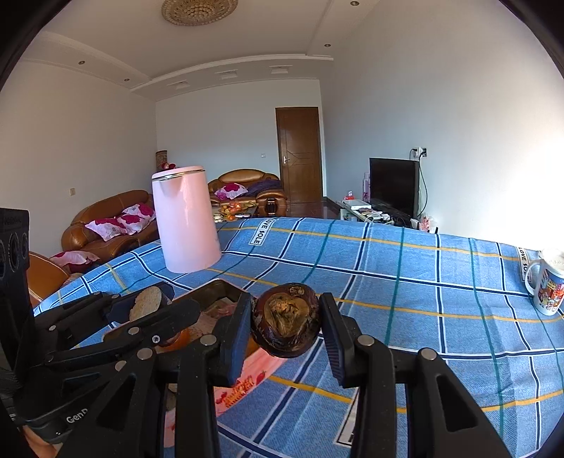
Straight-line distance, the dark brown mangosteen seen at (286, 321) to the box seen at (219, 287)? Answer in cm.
23.0 centimetres
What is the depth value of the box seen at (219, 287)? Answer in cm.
30.5 centimetres
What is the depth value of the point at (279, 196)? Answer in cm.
338.3 centimetres
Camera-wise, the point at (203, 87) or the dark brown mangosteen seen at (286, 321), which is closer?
The dark brown mangosteen seen at (286, 321)
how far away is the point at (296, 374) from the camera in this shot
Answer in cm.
19.4 centimetres
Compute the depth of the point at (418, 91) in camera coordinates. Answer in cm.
113.8 centimetres
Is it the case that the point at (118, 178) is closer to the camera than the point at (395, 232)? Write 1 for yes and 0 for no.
0
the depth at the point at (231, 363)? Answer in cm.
6.8 centimetres
